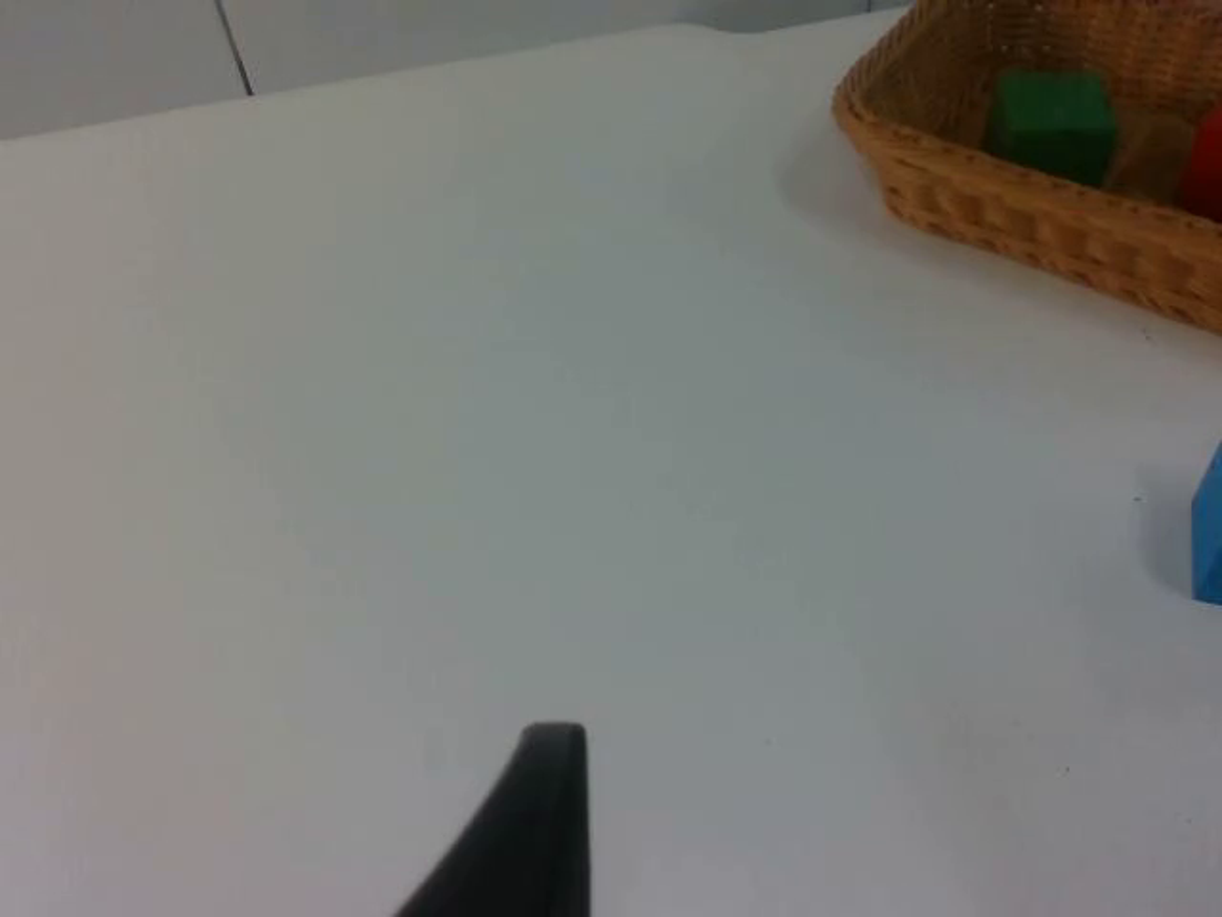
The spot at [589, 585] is 0.0 cm above the tabletop.
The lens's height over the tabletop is 39.4 cm.
